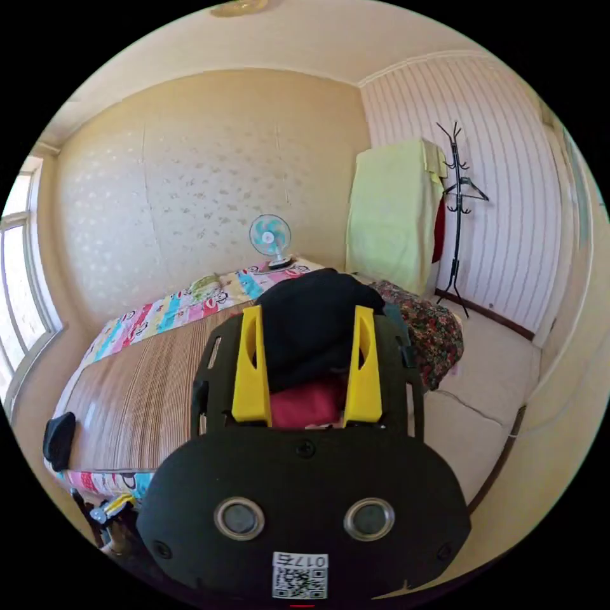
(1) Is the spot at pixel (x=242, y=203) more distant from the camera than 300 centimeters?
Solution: No.
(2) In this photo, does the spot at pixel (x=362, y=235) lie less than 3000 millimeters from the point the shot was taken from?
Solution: Yes.
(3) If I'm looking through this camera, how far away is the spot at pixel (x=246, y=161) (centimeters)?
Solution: Approx. 141.0 centimeters.
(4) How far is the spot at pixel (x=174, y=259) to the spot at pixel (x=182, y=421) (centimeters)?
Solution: Approx. 164.8 centimeters.
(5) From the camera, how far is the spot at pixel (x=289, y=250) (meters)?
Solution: Approx. 1.973 meters.
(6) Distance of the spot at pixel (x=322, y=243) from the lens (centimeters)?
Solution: Approx. 213.1 centimeters.
